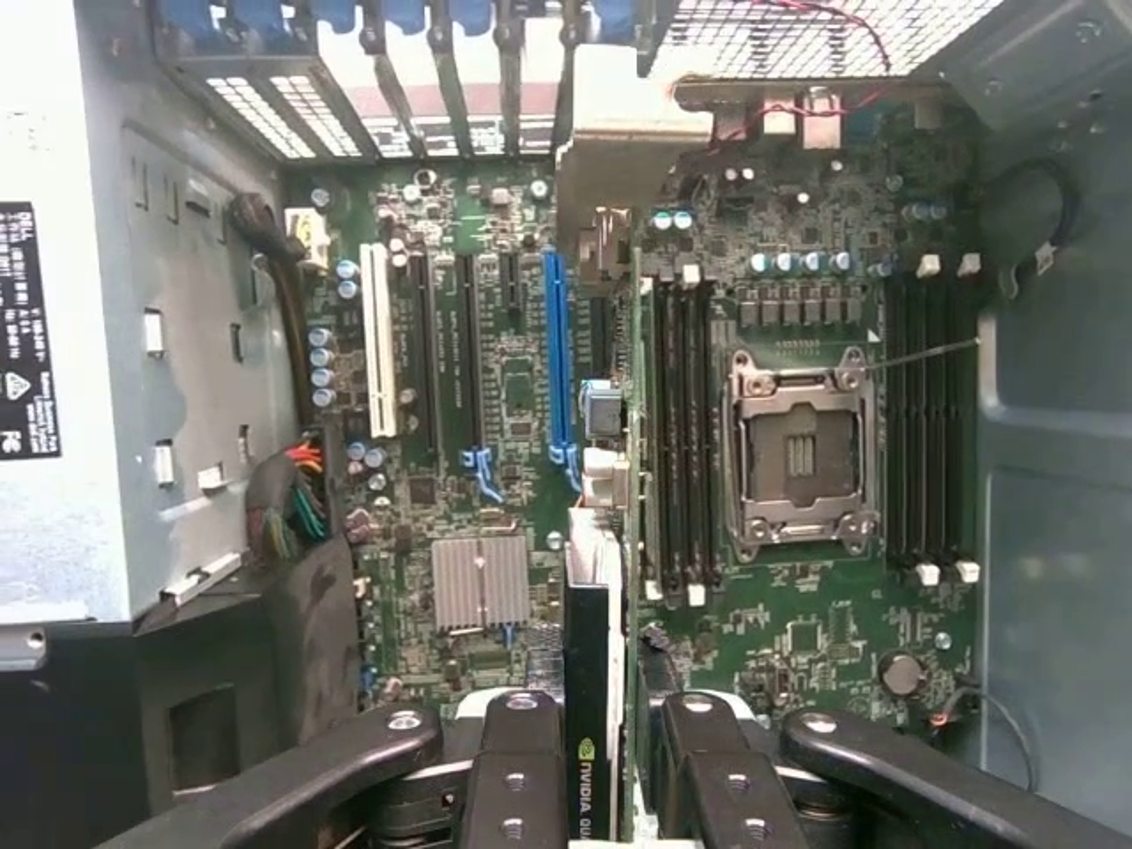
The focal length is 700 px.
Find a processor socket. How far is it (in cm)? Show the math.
Position in the image: (800, 446)
Opposite edges: (798, 370), (802, 540)
Size in the image = √((802 - 798)² + (540 - 370)²) = 170 px
Physical size ≈ 8.2 cm
Depth = focal length · physical size / size in the image = 700 · 8.2 / 170 = 33.8 cm
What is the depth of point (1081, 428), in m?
0.28
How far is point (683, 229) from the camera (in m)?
0.33
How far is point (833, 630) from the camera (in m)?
0.35
